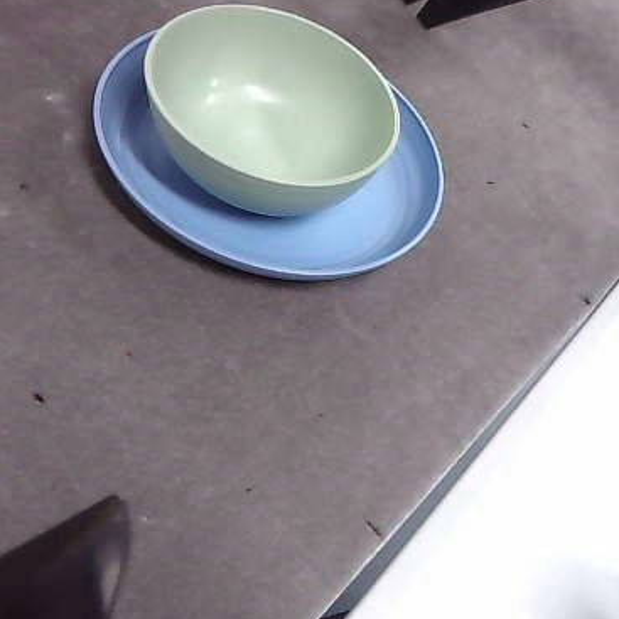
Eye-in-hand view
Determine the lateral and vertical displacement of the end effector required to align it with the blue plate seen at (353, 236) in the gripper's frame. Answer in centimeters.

The gripper should go 3.8 centimeters to the left and 3.6 centimeters down.

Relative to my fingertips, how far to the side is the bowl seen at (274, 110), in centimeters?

Approximately 8.8 centimeters to the left.

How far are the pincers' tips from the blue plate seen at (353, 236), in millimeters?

342 millimeters.

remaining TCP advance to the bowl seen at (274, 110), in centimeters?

Roughly 38.3 centimeters ahead of the tips.

